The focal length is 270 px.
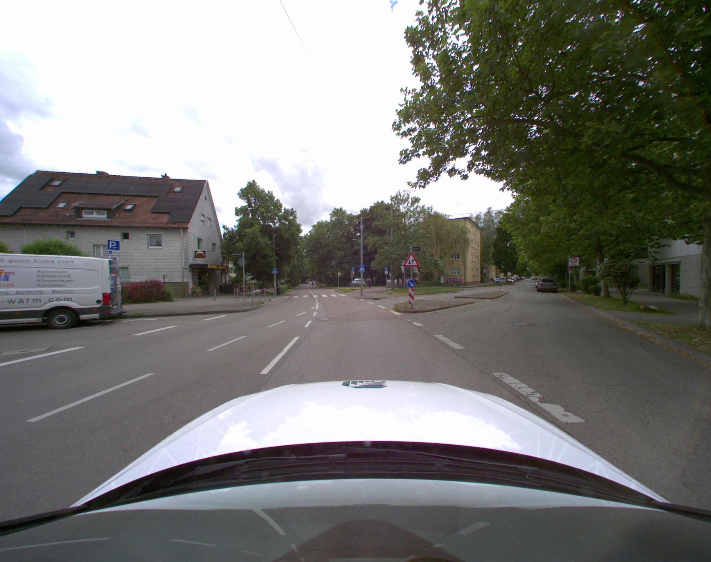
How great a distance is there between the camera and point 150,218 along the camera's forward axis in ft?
77.9

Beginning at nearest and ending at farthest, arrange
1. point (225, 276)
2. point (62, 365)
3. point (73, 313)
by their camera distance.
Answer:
point (62, 365), point (73, 313), point (225, 276)

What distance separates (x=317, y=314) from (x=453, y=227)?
128 feet

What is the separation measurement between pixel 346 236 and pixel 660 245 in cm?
5315

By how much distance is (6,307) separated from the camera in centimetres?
848

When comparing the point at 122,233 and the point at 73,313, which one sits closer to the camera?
the point at 73,313

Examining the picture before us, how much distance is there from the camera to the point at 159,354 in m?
5.88

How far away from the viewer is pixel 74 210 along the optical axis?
22472mm

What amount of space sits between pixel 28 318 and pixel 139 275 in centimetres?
1687

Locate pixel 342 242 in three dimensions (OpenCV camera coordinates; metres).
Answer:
(-4.36, -8.72, 63.89)

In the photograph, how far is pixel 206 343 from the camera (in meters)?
6.73

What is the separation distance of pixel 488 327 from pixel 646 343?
3.35 metres

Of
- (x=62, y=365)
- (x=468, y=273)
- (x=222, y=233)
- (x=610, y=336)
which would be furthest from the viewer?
(x=468, y=273)

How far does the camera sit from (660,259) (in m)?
12.9

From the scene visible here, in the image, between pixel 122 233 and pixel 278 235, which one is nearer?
pixel 122 233

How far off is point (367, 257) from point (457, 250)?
19603 millimetres

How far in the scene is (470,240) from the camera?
47036 mm

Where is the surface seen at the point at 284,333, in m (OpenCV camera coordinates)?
(-2.30, 1.59, 8.02)

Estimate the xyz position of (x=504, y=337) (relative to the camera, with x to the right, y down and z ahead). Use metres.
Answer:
(3.69, 1.46, 6.80)

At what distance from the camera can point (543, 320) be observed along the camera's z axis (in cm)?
969

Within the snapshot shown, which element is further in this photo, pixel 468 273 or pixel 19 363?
pixel 468 273

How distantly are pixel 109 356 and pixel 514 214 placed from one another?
70.2 feet

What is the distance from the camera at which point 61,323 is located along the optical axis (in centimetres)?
913
